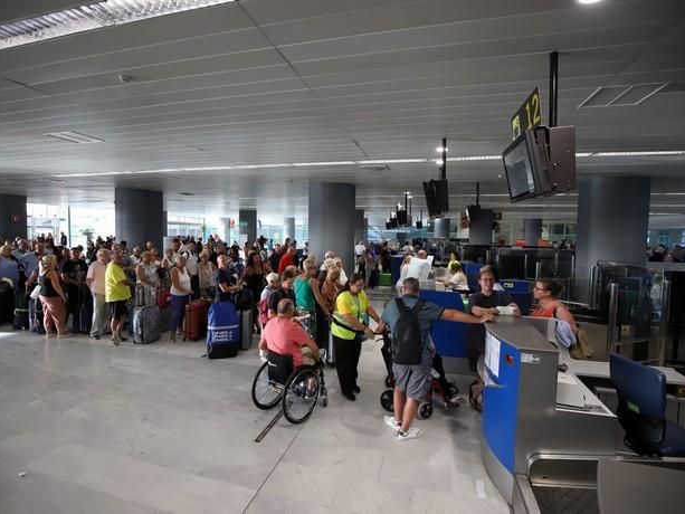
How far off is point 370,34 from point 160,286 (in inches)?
241

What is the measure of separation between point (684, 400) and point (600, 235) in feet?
24.6

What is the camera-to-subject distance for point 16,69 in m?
3.61

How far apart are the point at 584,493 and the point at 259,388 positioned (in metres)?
3.44

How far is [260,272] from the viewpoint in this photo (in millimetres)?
7711

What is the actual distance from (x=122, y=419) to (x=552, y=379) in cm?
404

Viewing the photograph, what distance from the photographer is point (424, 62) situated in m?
3.40

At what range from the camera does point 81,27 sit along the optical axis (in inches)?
111

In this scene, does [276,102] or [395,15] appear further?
[276,102]

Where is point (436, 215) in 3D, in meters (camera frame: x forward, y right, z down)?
(7.71, 1.87, -0.84)

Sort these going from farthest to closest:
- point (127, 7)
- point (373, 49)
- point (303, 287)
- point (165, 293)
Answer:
point (165, 293), point (303, 287), point (373, 49), point (127, 7)

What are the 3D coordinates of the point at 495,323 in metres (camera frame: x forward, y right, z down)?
(3.42, 1.35, 0.59)

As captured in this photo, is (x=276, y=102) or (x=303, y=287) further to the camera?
(x=303, y=287)

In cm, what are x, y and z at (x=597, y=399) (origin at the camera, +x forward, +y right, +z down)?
(290, 188, 106)

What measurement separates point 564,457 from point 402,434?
1.47 meters

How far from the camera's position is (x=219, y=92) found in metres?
4.18

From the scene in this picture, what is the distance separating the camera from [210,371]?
5355 mm

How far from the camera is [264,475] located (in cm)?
310

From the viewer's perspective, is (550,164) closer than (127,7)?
No

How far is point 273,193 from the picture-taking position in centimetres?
1484

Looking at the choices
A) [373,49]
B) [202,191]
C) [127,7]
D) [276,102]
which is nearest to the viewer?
[127,7]

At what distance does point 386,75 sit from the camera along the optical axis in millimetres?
3710

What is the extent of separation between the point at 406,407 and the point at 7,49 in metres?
4.81
